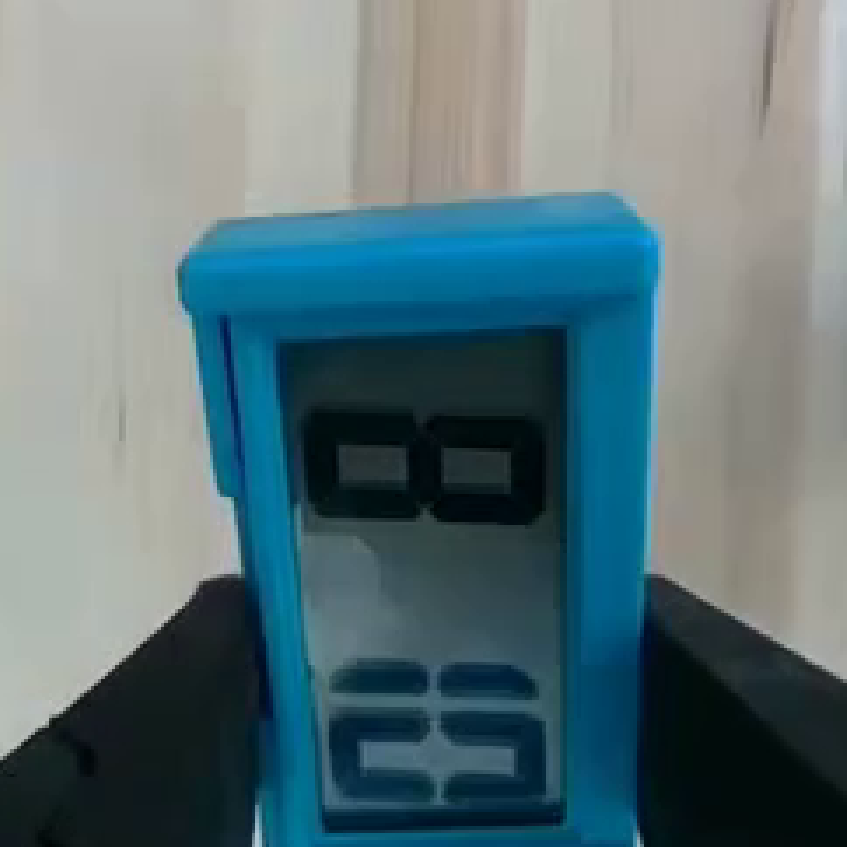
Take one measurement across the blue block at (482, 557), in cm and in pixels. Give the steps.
Actual span ≈ 3.2 cm
Endpoints: (241, 562), (644, 554)
Apparent span = √((644 - 241)² + (562 - 554)²) = 403 px
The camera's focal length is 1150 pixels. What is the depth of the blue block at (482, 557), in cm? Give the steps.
Distance = focal length × actual span / apparent span = 1150 × 3.2 / 403 = 9.1 cm
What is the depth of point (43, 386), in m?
0.191
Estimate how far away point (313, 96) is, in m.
0.184
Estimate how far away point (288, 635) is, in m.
0.093
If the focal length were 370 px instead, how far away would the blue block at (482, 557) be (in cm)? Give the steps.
Distance = focal length × actual span / apparent span = 370 × 3.2 / 403 = 2.9 cm
